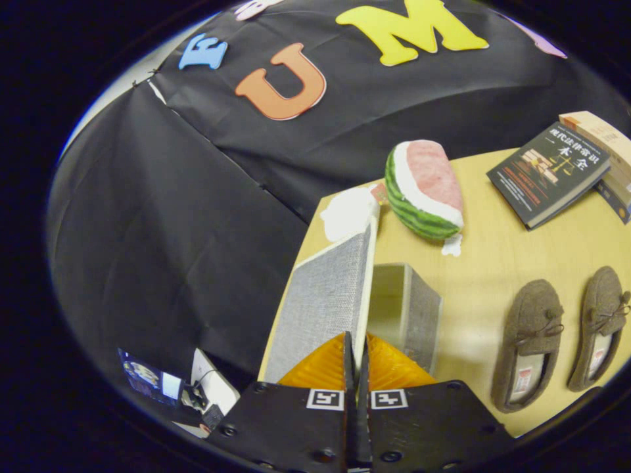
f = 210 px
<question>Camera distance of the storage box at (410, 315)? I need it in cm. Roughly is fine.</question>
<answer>18</answer>
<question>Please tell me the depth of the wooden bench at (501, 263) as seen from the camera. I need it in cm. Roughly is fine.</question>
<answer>26</answer>
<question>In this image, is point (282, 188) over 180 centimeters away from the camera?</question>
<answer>No</answer>
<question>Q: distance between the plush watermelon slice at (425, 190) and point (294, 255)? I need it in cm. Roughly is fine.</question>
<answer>84</answer>
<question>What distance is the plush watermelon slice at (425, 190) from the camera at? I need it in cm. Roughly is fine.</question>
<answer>33</answer>
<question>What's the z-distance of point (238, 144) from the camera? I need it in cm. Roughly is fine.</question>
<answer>81</answer>
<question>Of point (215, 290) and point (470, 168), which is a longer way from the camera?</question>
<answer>point (215, 290)</answer>
